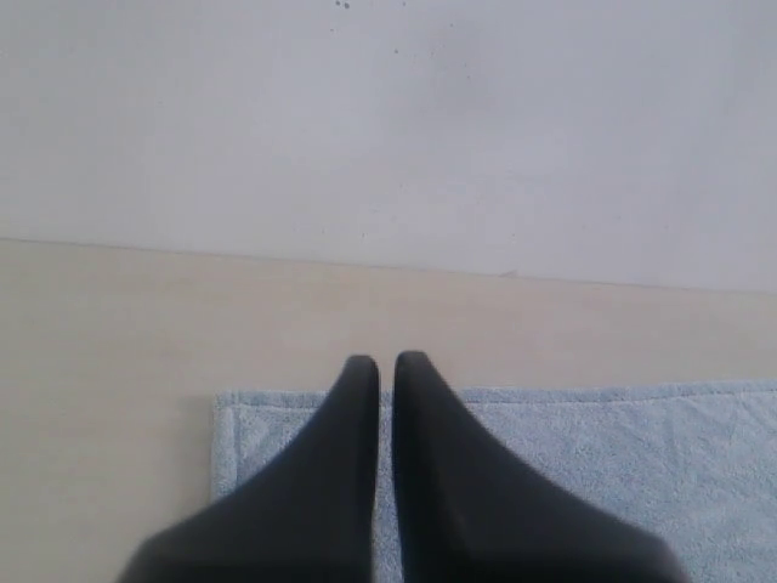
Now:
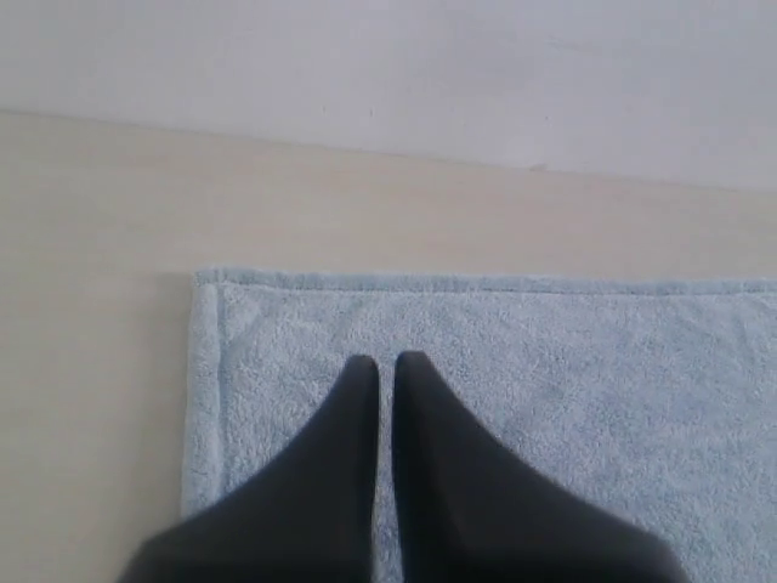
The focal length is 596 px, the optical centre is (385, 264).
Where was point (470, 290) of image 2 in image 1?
hidden
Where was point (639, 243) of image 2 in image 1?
[591, 349]
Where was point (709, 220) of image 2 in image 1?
[657, 322]
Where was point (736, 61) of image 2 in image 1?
[673, 187]
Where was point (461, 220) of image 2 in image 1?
[438, 332]
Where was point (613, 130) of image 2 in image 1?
[572, 243]
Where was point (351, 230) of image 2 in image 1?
[344, 347]
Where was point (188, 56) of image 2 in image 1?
[210, 197]
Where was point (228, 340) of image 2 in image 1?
[243, 459]
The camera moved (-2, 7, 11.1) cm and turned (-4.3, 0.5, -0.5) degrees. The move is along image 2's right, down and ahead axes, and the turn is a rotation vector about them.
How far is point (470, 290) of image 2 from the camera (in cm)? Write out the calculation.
Match in image 1: hidden, so can't triangulate
Estimated depth ≈ 48.0 cm
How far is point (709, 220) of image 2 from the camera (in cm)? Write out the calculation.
Match in image 1: (657, 322)
Lens distortion: small
Corrected for the turn = (657, 322) rotated by (4.3, -0.5, 0.5) degrees = (649, 279)
Parallax in x = 649 - 709 = -60 px
Pixels from centre = 649 - 385 = 264 px
Depth = (focal length * move right - pixels from centre * move ahead) / parallax = (596 * (-2) - 264 * 11.1) / (-60) = (-1192 - 2930.4) / (-60) = -4122.4 / (-60) = 68.7 cm
